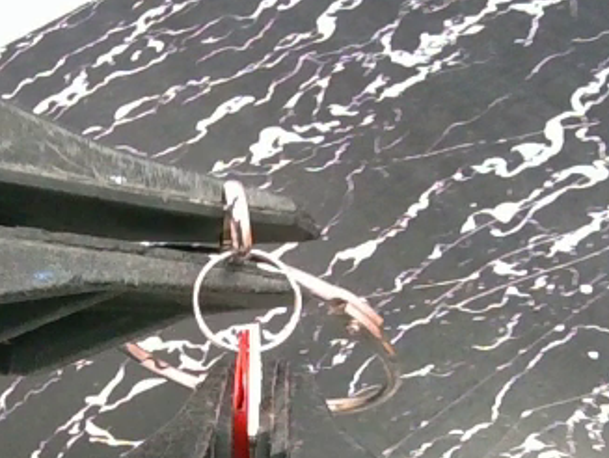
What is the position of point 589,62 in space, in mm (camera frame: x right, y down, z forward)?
(232, -135, 610)

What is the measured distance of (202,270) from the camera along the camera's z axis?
135mm

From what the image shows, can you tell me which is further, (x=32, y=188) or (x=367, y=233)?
(x=367, y=233)

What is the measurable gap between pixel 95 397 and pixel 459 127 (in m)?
0.337

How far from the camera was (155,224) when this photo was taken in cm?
14.7

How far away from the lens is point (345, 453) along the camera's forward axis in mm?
91

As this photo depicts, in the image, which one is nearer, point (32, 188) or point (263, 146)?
point (32, 188)

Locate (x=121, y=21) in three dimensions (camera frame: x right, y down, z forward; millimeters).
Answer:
(-168, -189, 688)

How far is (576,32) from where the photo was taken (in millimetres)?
631

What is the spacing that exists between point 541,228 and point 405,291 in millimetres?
109

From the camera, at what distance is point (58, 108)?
0.631m

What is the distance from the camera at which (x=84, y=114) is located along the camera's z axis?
2.048 feet

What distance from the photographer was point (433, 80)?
611 millimetres

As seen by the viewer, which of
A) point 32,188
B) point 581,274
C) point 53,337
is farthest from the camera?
point 581,274

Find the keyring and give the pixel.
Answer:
(200, 296)

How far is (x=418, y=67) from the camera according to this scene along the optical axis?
62.2cm

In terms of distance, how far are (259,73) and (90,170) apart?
20.37 inches

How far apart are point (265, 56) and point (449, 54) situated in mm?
156
